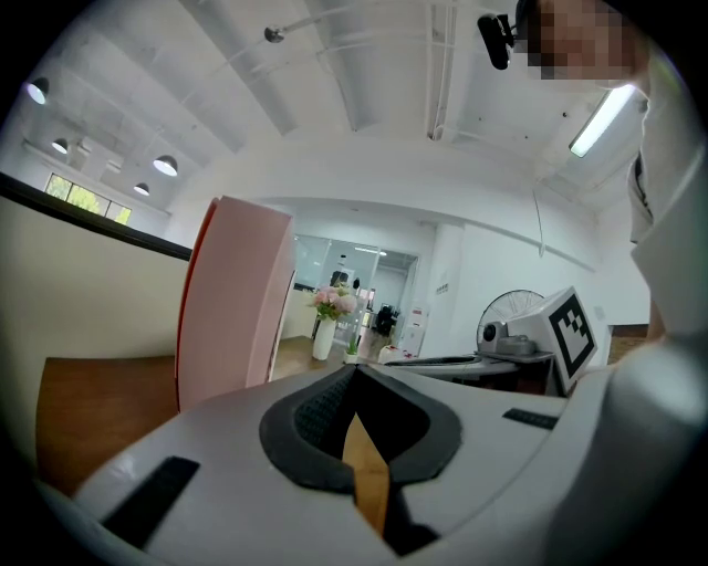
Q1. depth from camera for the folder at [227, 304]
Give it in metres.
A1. 0.099 metres.

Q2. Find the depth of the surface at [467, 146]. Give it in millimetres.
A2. 1562 millimetres.

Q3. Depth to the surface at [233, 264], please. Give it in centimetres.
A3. 10.0 centimetres.

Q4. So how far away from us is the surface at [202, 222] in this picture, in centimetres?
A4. 9.0 centimetres.

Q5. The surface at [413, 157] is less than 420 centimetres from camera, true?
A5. Yes.

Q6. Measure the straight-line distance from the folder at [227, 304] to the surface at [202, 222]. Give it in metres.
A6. 0.061 metres.

